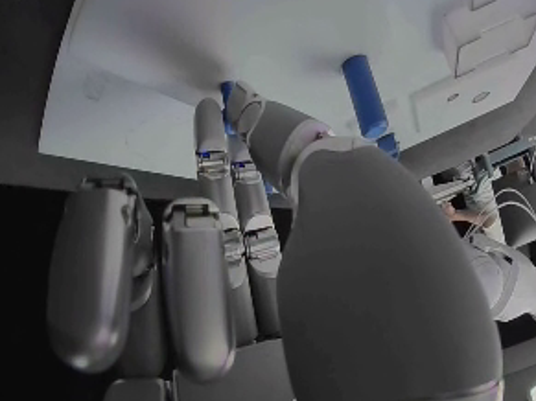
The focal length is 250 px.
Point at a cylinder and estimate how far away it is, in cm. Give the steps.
Position in the image: (360, 78)
Edge pixels: (351, 58), (378, 136)
Apparent size = √((378 - 351)² + (136 - 58)²) = 83 px
Physical size ≈ 4.2 cm
Depth = focal length · physical size / apparent size = 250 · 4.2 / 83 = 12.7 cm
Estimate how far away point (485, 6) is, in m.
0.105
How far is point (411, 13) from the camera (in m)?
0.124
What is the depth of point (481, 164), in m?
1.203
